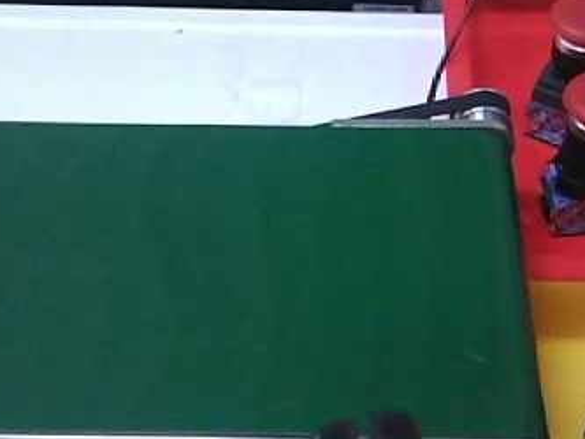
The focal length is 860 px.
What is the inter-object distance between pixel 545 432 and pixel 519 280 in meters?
0.063

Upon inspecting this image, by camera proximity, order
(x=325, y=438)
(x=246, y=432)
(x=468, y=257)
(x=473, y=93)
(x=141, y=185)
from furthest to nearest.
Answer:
(x=473, y=93) → (x=141, y=185) → (x=468, y=257) → (x=246, y=432) → (x=325, y=438)

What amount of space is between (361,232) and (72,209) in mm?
115

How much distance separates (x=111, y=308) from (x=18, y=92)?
238 mm

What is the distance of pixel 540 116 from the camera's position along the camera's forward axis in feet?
1.482

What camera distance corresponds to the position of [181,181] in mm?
359

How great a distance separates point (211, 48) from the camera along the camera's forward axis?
1.745ft

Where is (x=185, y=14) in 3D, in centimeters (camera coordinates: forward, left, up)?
(55.6, 6.7, 12.8)

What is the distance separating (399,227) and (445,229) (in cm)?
1.8

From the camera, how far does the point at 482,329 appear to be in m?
0.302

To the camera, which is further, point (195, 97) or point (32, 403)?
point (195, 97)

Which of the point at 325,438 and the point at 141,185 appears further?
the point at 141,185

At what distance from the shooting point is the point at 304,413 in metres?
0.284

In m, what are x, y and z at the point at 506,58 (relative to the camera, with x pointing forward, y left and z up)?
(0.512, -0.128, 0.096)

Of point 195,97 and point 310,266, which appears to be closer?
point 310,266

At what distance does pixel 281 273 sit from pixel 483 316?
7.7 cm

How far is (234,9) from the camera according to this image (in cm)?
55.8

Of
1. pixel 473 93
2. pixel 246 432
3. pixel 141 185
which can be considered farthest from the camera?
pixel 473 93

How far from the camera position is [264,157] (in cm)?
36.6

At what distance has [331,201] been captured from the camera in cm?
34.8

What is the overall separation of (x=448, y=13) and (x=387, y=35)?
0.049 m

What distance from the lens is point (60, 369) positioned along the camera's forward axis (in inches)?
11.89

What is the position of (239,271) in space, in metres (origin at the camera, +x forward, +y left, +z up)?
(0.327, 0.020, -0.020)
